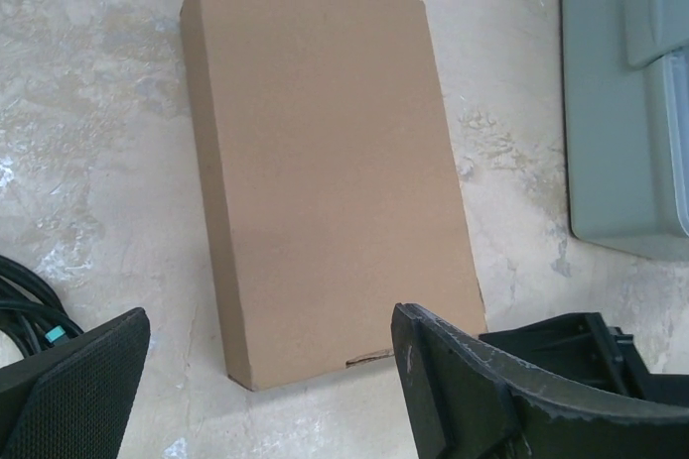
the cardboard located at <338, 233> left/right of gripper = right
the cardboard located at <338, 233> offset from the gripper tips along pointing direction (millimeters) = 104
